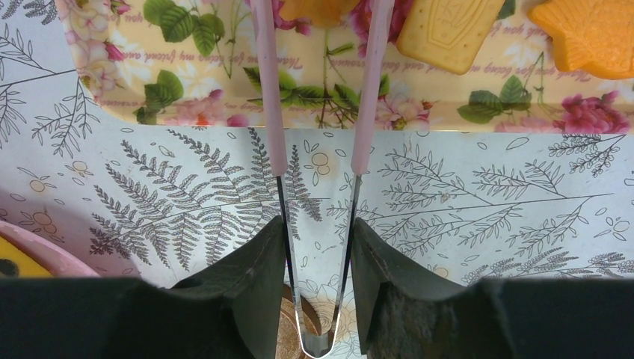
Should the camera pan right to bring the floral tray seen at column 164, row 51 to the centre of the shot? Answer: No
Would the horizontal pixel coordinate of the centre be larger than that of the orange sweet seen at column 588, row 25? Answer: No
